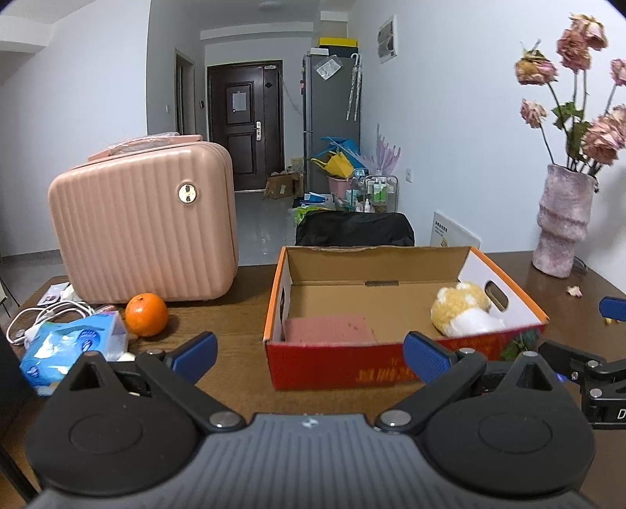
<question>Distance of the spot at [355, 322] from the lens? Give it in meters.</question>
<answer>0.341 m</answer>
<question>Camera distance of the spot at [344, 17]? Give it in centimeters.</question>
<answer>257.4 cm</answer>
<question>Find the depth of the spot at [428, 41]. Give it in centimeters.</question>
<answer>118.7 cm</answer>
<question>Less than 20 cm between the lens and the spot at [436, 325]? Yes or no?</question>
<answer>No</answer>
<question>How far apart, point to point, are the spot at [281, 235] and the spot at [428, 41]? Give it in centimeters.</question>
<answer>219.0 cm</answer>
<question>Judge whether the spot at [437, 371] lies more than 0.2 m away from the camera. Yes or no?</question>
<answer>No</answer>
